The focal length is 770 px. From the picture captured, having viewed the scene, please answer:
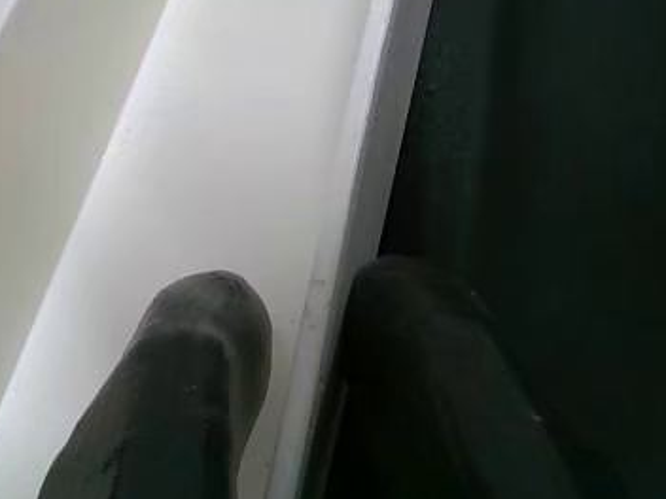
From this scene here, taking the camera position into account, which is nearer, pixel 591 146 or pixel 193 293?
pixel 193 293

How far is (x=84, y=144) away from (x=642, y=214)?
0.10 meters

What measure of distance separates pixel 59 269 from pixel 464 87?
0.08 meters

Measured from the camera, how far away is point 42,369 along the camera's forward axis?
0.427ft

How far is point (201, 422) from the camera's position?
6.4 centimetres

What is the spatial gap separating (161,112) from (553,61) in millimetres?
78

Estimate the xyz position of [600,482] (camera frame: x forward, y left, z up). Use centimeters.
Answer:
(6.3, -2.1, -1.8)

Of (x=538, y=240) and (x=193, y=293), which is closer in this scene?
(x=193, y=293)

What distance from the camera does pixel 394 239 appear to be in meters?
0.13

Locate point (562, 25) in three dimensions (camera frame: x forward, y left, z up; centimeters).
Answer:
(13.9, -4.0, 3.9)

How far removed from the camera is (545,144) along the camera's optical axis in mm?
128

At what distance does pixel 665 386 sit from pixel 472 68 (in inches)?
2.41

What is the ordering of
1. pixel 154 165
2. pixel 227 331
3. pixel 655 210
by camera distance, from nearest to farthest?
1. pixel 227 331
2. pixel 655 210
3. pixel 154 165

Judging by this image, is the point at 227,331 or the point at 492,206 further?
the point at 492,206

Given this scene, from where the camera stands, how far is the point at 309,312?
8.9 centimetres

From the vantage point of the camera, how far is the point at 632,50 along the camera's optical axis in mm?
135

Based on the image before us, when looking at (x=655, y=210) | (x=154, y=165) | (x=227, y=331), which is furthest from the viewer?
(x=154, y=165)

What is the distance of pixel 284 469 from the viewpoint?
81 mm

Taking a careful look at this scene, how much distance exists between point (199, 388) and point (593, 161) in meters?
0.08

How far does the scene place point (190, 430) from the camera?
6.3 centimetres

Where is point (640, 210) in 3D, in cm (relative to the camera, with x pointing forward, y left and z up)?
(12.0, -4.5, 0.6)

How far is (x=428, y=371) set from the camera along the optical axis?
0.07 meters

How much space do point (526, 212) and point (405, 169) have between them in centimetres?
2.1
